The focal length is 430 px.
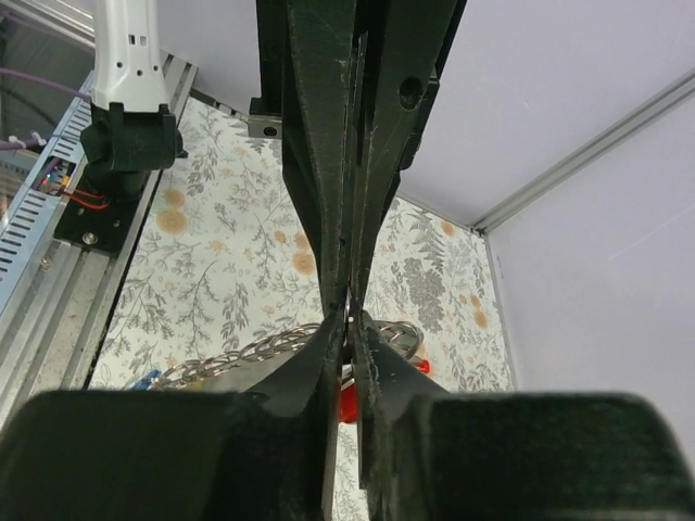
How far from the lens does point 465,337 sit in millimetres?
806

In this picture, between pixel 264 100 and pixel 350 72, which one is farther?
pixel 264 100

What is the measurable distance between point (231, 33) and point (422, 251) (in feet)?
1.693

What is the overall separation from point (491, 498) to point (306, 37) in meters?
0.131

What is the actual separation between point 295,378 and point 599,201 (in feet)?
2.945

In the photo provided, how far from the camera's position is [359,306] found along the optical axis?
15.6 cm

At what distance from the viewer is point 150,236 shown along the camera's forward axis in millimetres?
542

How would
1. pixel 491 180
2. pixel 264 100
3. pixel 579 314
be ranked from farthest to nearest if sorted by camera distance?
1. pixel 491 180
2. pixel 579 314
3. pixel 264 100

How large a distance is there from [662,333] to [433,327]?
35.8 cm

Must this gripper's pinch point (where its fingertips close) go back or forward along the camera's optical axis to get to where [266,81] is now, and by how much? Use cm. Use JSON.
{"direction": "forward", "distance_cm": 2.8}

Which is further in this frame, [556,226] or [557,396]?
[556,226]

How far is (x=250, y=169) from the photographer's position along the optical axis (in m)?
0.693

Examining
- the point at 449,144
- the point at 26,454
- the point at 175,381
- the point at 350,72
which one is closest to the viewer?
the point at 26,454

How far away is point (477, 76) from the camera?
2.423ft

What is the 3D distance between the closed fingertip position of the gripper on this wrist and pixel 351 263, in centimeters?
2.0

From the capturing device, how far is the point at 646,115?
0.773 m

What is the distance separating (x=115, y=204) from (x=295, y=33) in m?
0.483

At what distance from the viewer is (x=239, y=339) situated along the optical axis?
21.47 inches

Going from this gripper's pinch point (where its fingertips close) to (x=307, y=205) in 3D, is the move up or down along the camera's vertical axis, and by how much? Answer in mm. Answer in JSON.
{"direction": "up", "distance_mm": 44}

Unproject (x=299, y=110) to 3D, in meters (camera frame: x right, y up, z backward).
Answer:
(-0.020, 0.059, -0.162)

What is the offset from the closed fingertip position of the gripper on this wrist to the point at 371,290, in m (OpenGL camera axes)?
(0.036, -0.024, -0.574)

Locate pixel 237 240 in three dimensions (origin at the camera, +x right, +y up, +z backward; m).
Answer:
(-0.165, 0.036, -0.615)

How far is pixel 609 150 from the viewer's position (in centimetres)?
83.3

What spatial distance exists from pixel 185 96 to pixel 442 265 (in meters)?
0.565

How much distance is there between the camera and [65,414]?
33 millimetres

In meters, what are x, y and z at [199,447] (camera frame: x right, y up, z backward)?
(-0.011, -0.014, -0.032)

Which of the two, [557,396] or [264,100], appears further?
[264,100]
